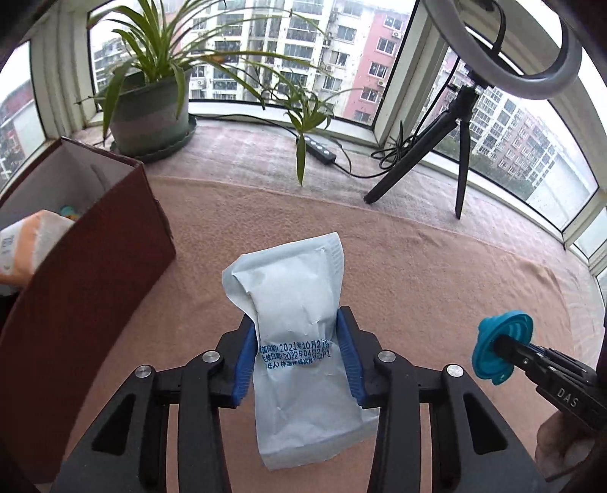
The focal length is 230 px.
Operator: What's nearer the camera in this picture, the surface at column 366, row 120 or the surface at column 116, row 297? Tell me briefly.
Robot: The nearer one is the surface at column 116, row 297.
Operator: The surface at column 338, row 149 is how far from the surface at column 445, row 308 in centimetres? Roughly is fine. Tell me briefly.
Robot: That's roughly 29 cm.
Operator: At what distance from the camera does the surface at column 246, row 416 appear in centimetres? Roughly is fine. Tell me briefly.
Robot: Roughly 13 cm from the viewpoint.
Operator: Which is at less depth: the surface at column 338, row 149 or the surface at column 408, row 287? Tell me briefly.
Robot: The surface at column 408, row 287 is nearer.
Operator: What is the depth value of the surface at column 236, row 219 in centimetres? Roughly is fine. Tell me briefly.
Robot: Depth: 23 cm.
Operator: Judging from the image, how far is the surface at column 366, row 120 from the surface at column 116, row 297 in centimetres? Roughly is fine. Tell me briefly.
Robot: They're about 45 cm apart.
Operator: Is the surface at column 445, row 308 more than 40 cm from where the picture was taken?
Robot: Nope.
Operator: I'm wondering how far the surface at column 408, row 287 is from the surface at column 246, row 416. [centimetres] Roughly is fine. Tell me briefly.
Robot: Around 19 cm.
